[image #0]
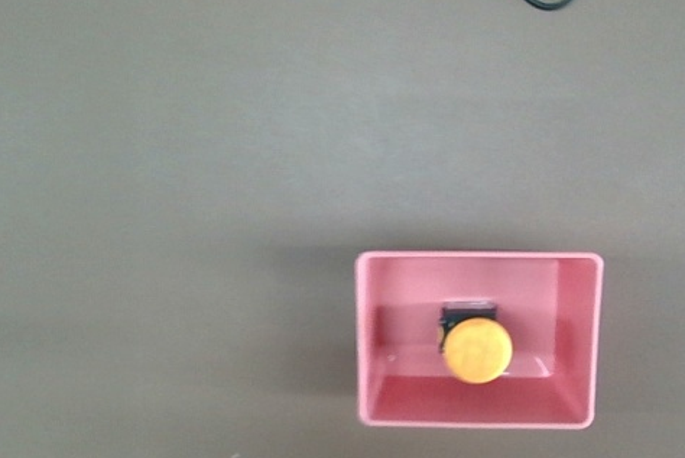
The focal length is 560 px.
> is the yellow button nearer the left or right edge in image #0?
right
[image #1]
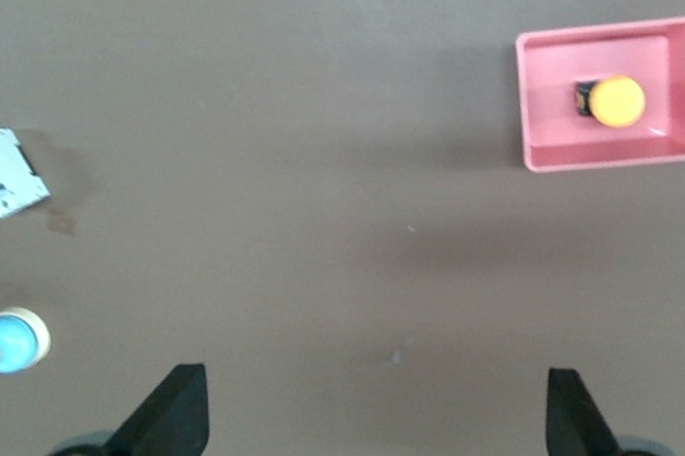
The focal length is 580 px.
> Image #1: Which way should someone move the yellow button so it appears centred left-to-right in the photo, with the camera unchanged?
left
